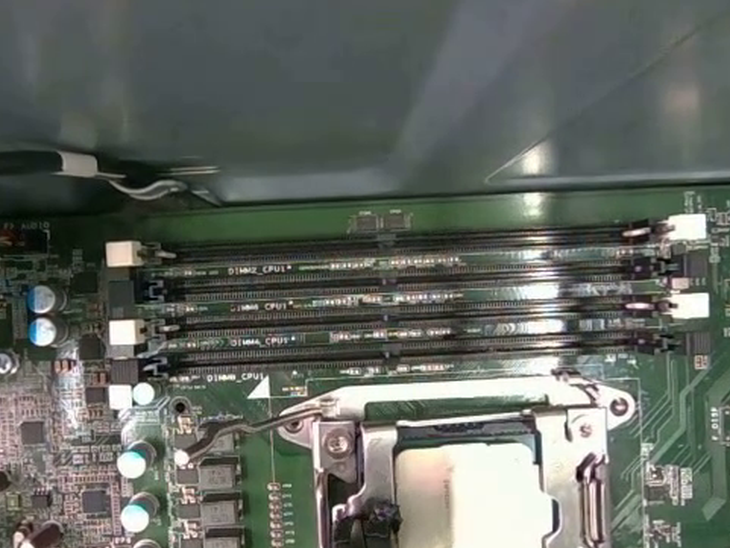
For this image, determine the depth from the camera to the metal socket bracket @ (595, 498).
172 mm
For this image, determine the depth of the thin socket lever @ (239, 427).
169 mm
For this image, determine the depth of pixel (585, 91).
99 mm
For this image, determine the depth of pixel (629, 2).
70 mm
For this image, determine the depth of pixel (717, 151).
149 mm
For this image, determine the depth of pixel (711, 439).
181 mm
